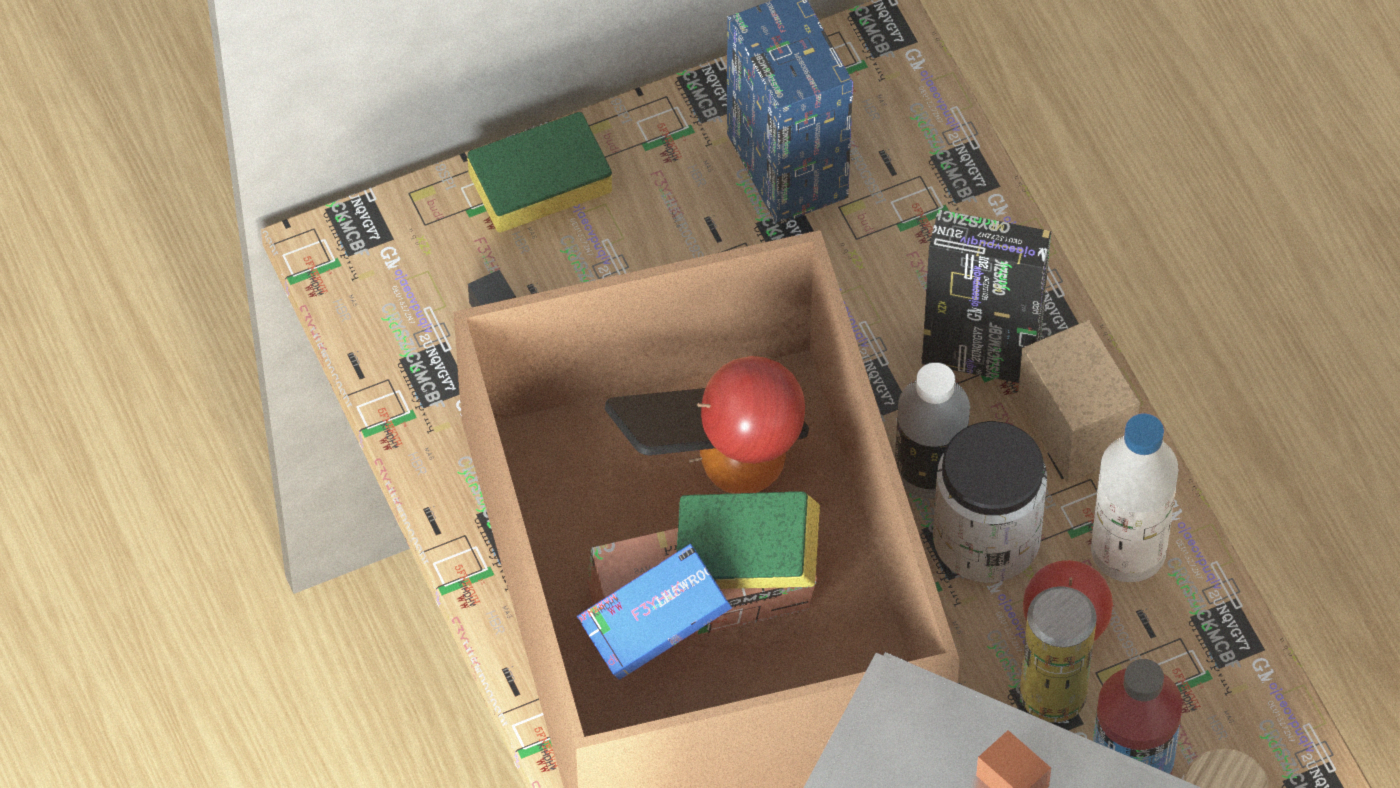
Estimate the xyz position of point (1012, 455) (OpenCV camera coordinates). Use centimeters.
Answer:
(24.6, 4.8, 437.1)

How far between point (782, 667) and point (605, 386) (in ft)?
0.947

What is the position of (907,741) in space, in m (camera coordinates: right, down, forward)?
(0.150, 0.251, 4.015)

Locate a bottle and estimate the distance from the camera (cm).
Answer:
[928, 426], 440.3 cm

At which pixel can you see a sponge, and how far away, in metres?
(539, 171), 4.615 metres

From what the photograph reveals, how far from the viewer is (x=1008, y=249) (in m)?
4.398

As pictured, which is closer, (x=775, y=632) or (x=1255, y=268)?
(x=775, y=632)

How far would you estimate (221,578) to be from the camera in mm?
5192

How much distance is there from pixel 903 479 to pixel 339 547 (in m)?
0.833

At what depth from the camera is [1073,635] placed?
14.021 feet

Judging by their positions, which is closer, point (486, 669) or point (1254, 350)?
point (486, 669)

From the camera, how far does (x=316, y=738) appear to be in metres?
5.106

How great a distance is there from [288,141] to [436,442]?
279mm

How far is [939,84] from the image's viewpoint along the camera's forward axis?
4697mm

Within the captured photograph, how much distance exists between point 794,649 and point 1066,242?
41.88 inches

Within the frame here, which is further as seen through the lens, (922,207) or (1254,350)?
(1254,350)

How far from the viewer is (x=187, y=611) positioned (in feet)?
16.976

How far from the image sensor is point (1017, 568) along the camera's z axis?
4438 mm

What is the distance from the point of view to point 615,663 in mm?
4259
